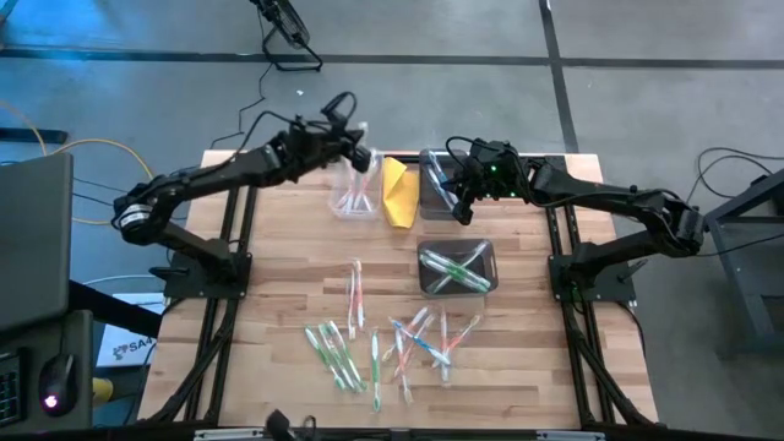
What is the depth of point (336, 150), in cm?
83.6
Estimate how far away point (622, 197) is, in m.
0.69
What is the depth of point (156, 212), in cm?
66.2
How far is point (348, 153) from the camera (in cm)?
84.6
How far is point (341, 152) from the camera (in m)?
0.85
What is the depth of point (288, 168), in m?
0.74
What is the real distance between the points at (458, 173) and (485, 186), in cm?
6.5
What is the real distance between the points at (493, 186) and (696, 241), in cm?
36.4
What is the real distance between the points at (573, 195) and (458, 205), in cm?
23.0
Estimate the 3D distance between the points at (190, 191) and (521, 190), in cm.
61.1
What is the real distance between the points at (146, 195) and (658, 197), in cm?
90.9
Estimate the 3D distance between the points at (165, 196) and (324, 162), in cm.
30.2
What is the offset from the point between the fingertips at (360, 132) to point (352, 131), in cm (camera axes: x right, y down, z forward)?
-1.8, 0.3, -2.4
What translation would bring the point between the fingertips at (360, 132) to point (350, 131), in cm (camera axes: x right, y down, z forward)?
-2.0, 0.3, -2.6
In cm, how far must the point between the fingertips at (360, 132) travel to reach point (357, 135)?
3.4
